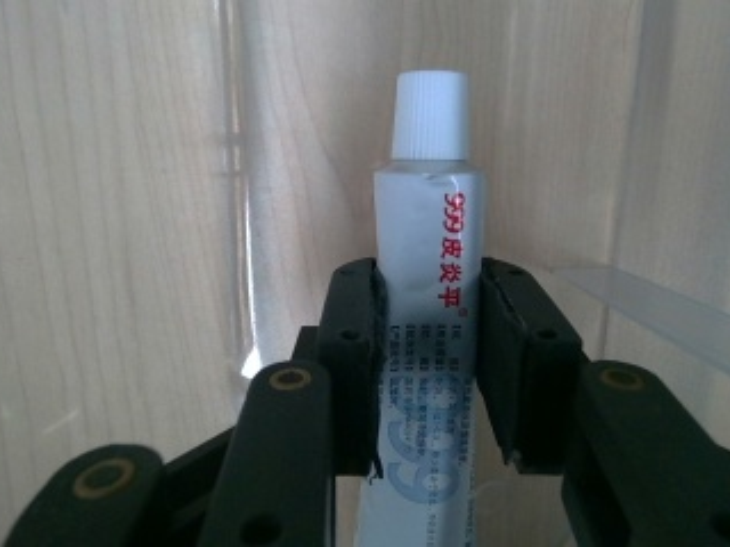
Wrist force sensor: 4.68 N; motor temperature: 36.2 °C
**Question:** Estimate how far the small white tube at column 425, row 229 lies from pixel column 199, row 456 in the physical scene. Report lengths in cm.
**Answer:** 5.2 cm

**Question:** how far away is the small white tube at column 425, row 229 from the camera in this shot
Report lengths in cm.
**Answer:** 9.0 cm

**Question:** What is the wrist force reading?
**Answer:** The wrist force sensor reads 4.68 N.

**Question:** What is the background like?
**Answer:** There is a pale wood-grain surface, with clear plastic edges in front of it.

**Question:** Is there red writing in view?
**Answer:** Yes, there is.

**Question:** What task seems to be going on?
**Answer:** The gripper seems to be grasping a white tube to pick it up or put it down.

